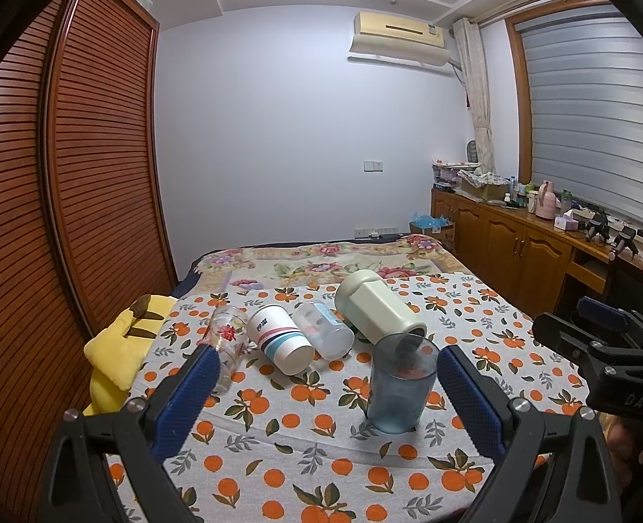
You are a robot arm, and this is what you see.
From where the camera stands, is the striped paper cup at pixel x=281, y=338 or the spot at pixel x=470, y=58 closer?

Closer: the striped paper cup at pixel x=281, y=338

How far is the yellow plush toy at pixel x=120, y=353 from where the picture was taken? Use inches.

17.6 in.

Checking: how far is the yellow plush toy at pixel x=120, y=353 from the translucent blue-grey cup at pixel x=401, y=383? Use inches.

The distance is about 22.5 in.

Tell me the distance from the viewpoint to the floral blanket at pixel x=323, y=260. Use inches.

Looks like 55.3 in.

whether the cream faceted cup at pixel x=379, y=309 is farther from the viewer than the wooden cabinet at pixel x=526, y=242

no

